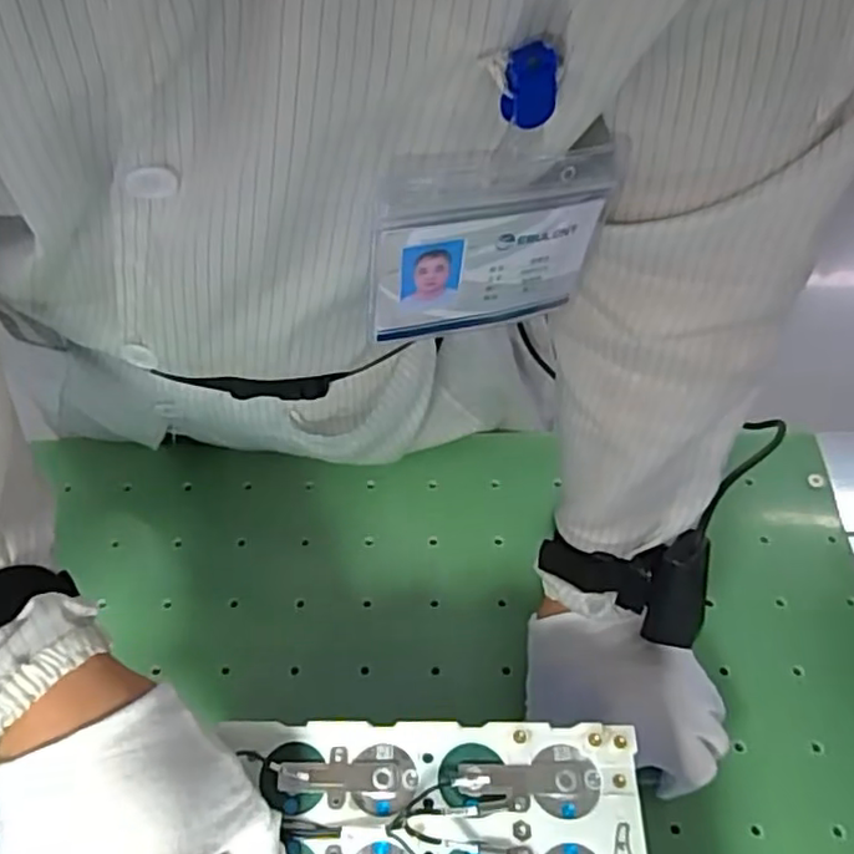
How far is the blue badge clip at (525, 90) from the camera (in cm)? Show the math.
Endpoints: (535, 39), (525, 130)
Actual size: about 2.9 cm
Apparent size = sqrt((535 - 525)^2 + (130 - 39)^2) = 92 px
Focal length: about 740 px
Depth = focal length * actual size / apparent size = 740 * 2.9 / 92 = 23.3 cm
